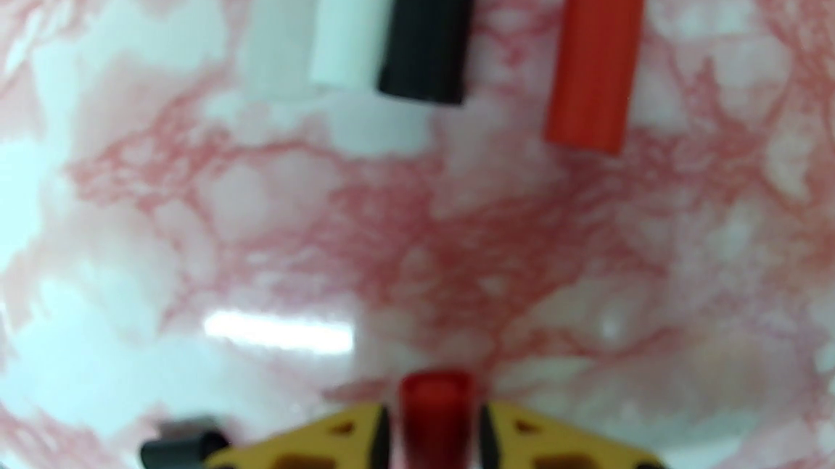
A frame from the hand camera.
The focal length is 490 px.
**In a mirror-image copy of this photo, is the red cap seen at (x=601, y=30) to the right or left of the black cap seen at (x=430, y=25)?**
left

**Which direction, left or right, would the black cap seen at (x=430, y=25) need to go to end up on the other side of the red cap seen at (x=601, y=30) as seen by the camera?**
right

